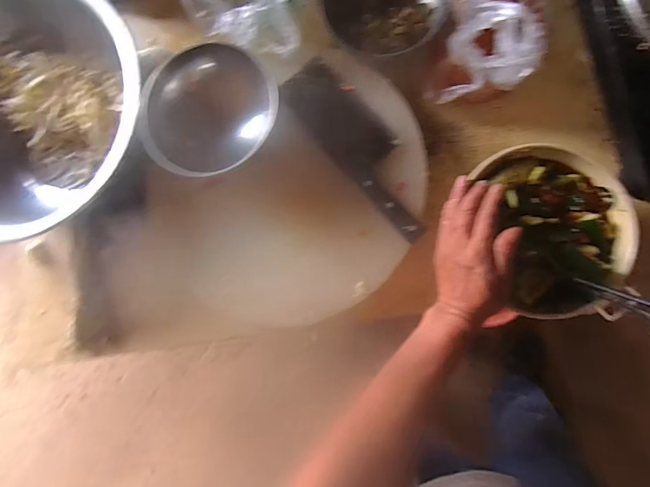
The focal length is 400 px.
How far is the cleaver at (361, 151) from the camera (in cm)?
53.3
